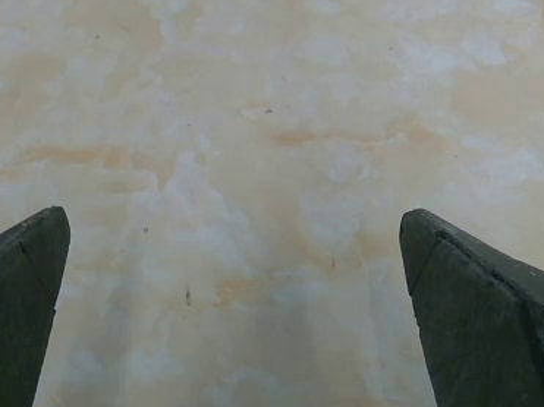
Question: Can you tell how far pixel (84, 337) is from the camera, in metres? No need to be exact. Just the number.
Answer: 0.21

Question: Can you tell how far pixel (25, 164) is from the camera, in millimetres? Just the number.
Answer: 250

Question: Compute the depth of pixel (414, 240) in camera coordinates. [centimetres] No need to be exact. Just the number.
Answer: 14

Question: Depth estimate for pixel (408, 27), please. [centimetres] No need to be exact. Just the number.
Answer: 28

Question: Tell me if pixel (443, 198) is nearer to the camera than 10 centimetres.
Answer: No.

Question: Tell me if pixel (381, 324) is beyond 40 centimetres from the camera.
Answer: No.

